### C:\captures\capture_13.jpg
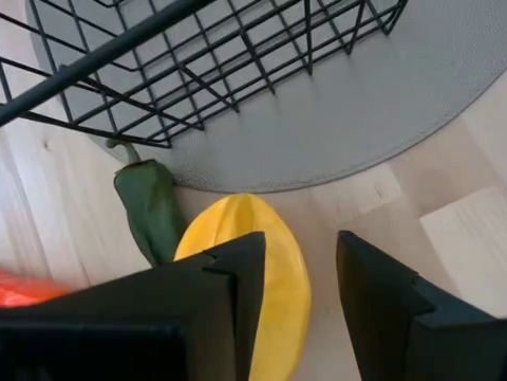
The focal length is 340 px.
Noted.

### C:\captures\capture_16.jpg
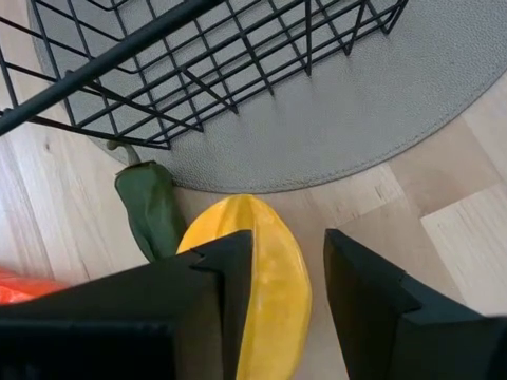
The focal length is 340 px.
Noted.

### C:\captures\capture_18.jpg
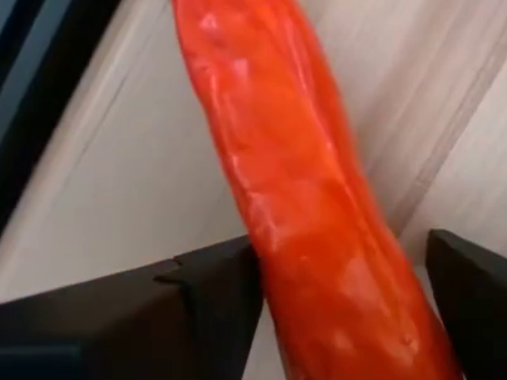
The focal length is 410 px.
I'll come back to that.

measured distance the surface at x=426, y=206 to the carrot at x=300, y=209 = 4.3cm
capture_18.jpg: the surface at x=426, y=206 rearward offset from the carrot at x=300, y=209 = 2.3cm
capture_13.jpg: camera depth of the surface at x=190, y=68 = 23.9cm
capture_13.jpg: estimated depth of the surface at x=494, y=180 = 18.3cm
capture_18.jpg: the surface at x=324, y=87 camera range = 8.6cm
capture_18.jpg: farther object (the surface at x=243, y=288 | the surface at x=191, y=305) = the surface at x=243, y=288
